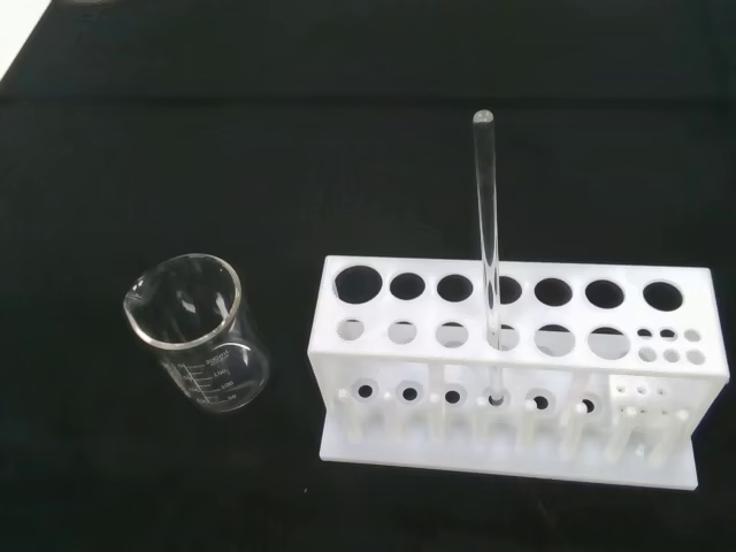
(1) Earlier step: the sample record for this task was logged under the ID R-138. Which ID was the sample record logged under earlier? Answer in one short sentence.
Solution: The sample record was logged under R-138.
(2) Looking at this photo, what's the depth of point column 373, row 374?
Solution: around 480 mm
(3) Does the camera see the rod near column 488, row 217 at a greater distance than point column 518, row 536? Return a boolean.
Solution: false
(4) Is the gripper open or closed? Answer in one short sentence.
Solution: The gripper can't be seen in this photo, so I can't tell.
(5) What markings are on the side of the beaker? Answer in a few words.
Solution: White volume lines and numbers
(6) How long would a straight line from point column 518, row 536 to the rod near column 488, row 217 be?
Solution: around 209 mm
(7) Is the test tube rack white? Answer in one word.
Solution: Yes
